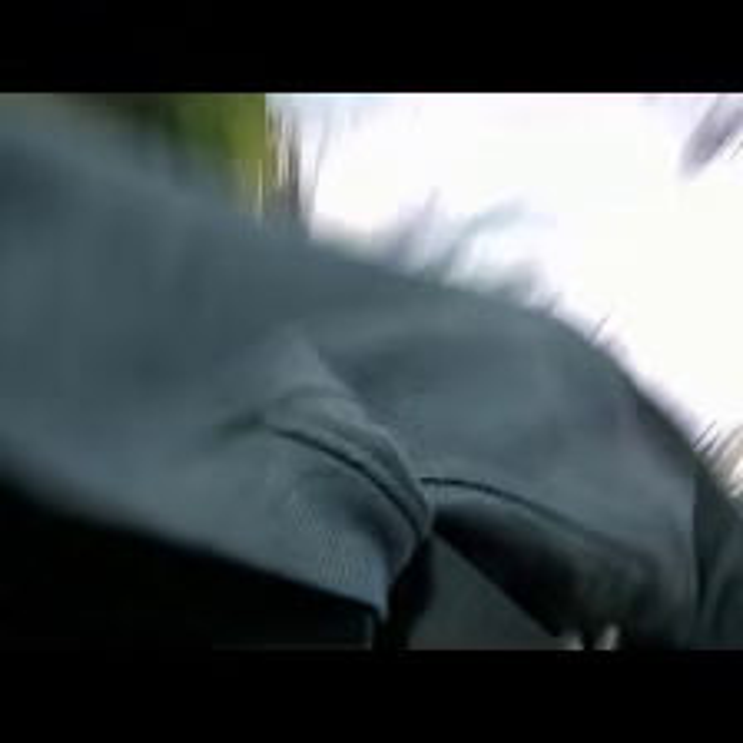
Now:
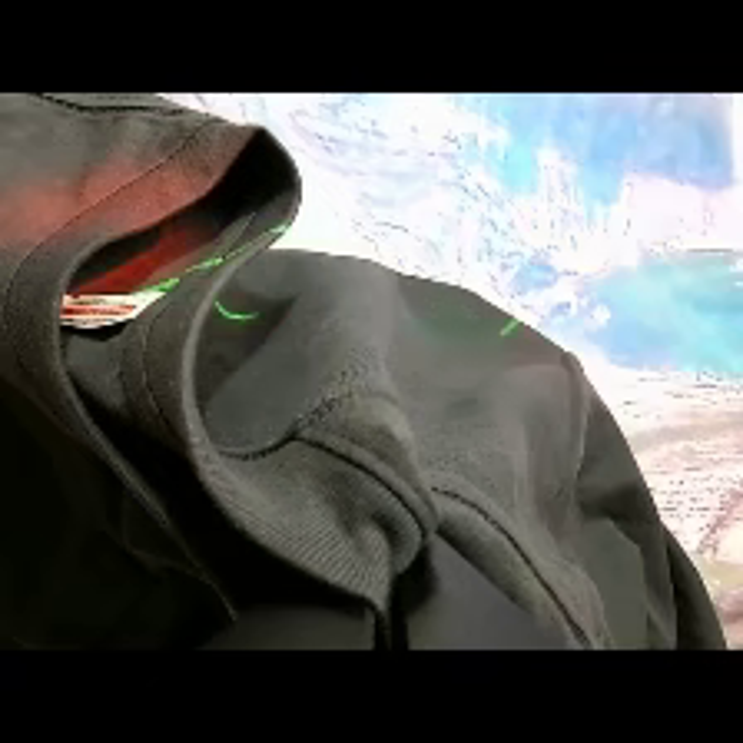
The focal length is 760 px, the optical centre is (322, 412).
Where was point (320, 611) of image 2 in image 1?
on the gripper
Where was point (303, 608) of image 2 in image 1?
on the gripper
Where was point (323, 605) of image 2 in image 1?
on the gripper
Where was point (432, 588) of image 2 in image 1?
on the gripper
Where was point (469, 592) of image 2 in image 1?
on the gripper
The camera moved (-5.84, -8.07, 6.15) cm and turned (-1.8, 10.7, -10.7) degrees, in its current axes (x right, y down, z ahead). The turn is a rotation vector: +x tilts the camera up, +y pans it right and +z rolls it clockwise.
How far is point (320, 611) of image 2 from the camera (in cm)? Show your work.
Same point in image 1: it moves with the camera, so can't triangulate
Estimated depth ~ 11.2 cm
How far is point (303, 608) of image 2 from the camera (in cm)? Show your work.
Same point in image 1: it moves with the camera, so can't triangulate
Estimated depth ~ 11.3 cm
